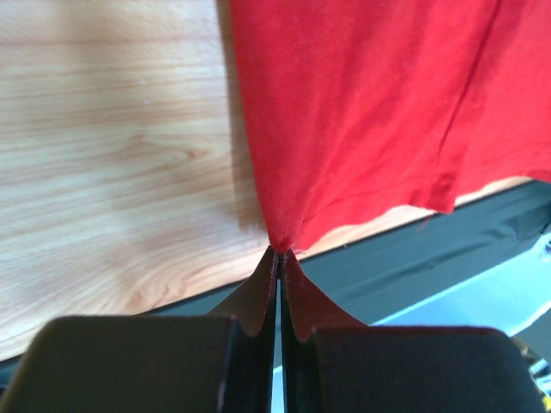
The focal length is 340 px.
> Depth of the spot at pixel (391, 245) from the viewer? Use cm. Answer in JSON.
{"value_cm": 22.5}
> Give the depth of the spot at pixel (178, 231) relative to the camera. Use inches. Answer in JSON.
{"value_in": 5.4}
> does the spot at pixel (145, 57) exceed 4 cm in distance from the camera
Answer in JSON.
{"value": true}
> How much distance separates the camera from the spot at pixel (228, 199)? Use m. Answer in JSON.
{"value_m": 0.139}
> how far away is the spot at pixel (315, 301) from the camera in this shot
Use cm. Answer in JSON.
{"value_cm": 8.7}
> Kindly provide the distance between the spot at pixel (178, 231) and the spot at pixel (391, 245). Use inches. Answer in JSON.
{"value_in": 5.7}
